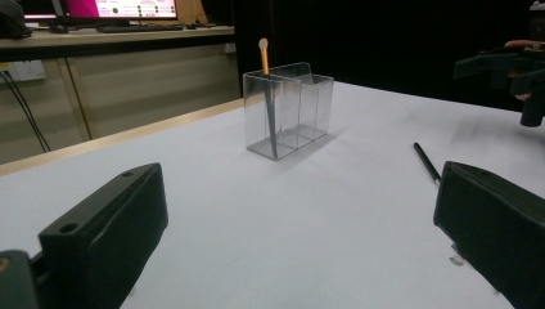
(1) Tell me how far into the scene the thin brush located at (269, 97) sits, measured from the camera.
Solution: 0.321 meters.
(2) Is point (387, 110) out past 0.4 meters from the camera?
Solution: Yes.
(3) Who's closer to the camera, point (224, 255) or point (234, 93)?
Solution: Point (224, 255).
(4) How far off is point (271, 292) from whoever took this picture?
Solution: 0.187 meters.
(5) camera distance: point (207, 121) less than point (108, 34)?
Solution: Yes.
(6) camera to point (319, 205) distance pls
Solution: 0.273 meters.
